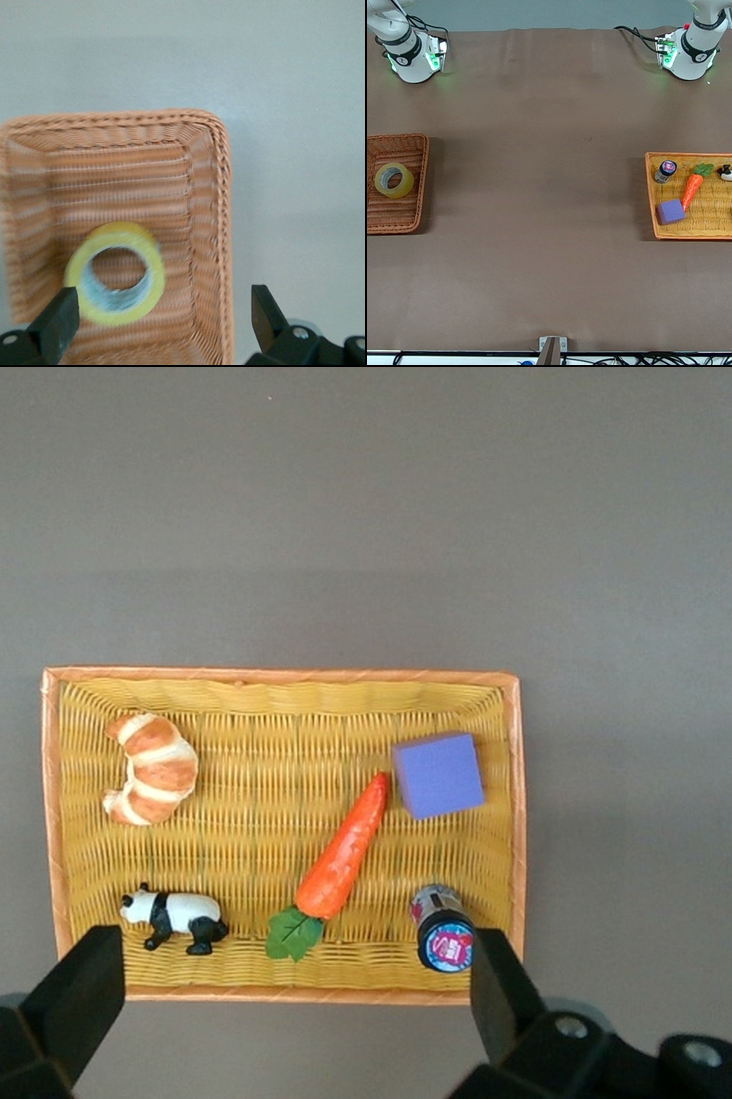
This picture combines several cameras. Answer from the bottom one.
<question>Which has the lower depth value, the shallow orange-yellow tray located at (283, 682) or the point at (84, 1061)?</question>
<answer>the point at (84, 1061)</answer>
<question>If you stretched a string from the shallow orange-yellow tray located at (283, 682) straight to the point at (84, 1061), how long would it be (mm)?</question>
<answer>roughly 384 millimetres</answer>
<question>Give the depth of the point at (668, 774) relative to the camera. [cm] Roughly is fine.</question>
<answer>roughly 57 centimetres</answer>
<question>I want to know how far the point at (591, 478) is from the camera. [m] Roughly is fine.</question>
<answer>roughly 0.55 metres</answer>
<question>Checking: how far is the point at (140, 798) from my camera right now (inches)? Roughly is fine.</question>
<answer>roughly 20 inches</answer>
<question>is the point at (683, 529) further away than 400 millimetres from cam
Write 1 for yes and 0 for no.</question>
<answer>1</answer>
